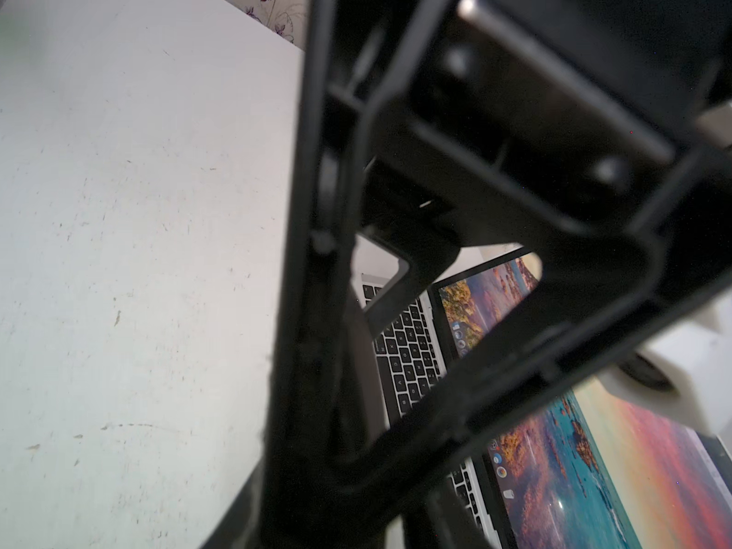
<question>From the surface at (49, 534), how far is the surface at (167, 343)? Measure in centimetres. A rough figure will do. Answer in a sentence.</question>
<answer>The surface at (167, 343) lies at a distance from the surface at (49, 534) of about 11 cm.</answer>
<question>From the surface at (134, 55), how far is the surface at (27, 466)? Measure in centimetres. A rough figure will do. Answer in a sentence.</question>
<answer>The surface at (27, 466) lies at a distance from the surface at (134, 55) of about 35 cm.</answer>
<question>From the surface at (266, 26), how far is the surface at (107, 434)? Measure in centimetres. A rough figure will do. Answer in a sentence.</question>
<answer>The surface at (107, 434) lies at a distance from the surface at (266, 26) of about 63 cm.</answer>
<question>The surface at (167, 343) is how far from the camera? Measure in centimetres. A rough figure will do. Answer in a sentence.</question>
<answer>From where the picture was taken, the surface at (167, 343) is about 22 cm away.</answer>
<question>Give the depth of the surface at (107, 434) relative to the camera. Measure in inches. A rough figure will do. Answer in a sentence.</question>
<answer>In camera coordinates, the surface at (107, 434) has a depth of 7 in.</answer>
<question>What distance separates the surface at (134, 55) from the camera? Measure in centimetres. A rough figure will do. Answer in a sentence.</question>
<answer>The z-distance from the camera to the surface at (134, 55) is 31 cm.</answer>
